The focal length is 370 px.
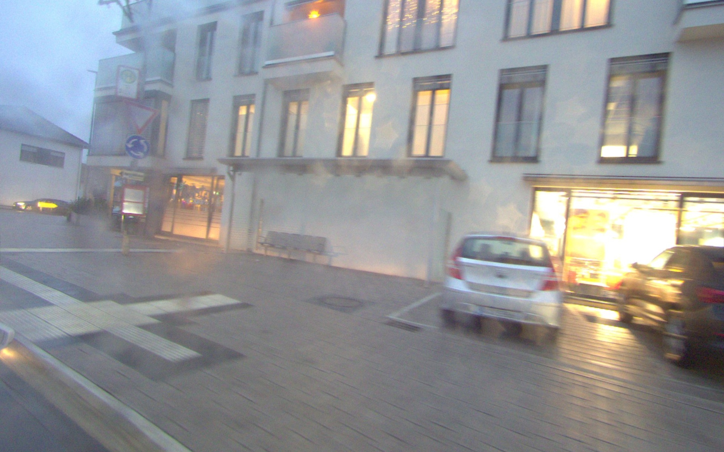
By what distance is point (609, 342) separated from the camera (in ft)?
18.4

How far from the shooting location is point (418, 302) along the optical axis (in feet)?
23.4

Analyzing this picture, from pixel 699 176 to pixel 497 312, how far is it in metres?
6.64

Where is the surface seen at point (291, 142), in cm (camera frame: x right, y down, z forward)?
(-264, -328, 1355)

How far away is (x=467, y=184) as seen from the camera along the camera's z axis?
33.9 ft

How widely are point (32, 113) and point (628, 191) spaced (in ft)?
179

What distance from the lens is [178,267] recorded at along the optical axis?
8175 mm

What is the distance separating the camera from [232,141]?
14.8 metres

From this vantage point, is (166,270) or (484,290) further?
(166,270)

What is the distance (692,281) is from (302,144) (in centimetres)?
1098

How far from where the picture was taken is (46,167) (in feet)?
131

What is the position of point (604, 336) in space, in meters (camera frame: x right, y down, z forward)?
(3.84, 1.53, 5.93)

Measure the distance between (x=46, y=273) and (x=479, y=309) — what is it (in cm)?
711

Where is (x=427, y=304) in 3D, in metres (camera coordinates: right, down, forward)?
(1.23, 1.26, 7.13)

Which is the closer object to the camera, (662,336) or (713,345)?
(713,345)

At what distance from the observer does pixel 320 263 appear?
12.4 meters

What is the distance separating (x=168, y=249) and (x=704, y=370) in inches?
496

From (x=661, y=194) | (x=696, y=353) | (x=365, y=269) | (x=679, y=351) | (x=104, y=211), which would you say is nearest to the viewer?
(x=696, y=353)

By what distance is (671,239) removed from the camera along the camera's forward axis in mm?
8553

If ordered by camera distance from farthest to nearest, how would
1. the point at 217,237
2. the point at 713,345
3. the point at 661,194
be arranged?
the point at 217,237 → the point at 661,194 → the point at 713,345

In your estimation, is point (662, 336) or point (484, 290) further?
point (662, 336)

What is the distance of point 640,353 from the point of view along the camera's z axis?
5172mm

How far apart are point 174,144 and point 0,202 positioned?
34903mm
